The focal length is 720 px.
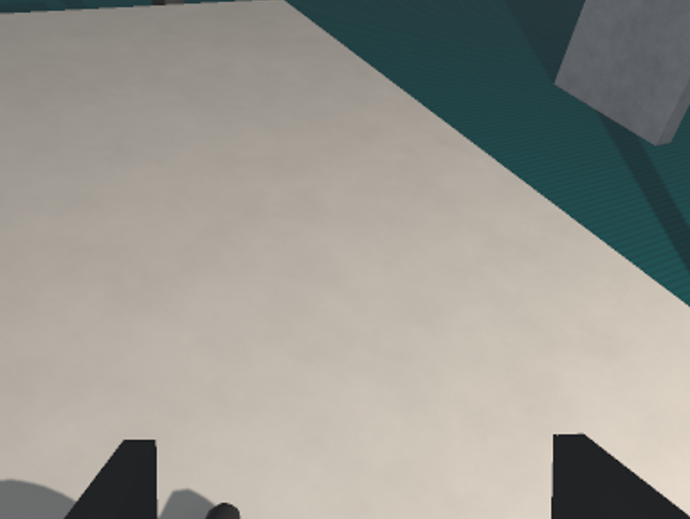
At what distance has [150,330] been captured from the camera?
57.0cm

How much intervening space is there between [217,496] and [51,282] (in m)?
0.246

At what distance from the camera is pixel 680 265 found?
6.562 feet

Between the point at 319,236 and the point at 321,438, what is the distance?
9.51 inches

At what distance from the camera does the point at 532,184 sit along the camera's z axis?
2.214 metres

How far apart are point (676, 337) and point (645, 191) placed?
5.795 ft

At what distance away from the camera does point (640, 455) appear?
1.842ft

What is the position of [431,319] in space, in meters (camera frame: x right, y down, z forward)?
(0.076, 0.053, 0.640)

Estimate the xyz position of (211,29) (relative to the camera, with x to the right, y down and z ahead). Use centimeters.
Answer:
(-20.2, -34.8, 106.7)

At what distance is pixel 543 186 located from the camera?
2.216m

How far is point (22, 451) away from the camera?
1.533 ft

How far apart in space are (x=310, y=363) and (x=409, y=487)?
0.416 feet

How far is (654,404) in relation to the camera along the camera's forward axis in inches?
23.91

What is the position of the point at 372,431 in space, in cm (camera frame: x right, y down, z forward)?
(2.0, 12.6, 53.2)

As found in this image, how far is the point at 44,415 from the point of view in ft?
1.612

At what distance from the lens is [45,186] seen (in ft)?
2.275
